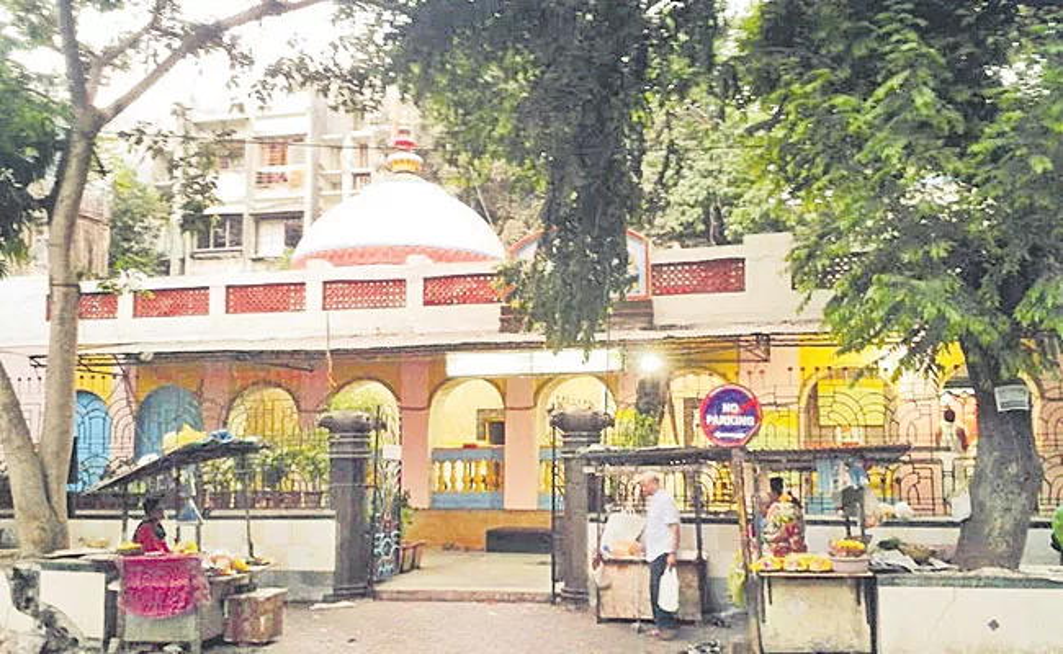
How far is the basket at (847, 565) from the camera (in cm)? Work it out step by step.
Edge pixels: (831, 565), (869, 564)
Actual span: about 33.0 cm
Span in pixels = sqrt((869 - 831)^2 + (565 - 564)^2) = 38 px
Focal length: about 1120 px
Depth = focal length * actual span / span in pixels = 1120 * 33.0 / 38 = 972.6 cm
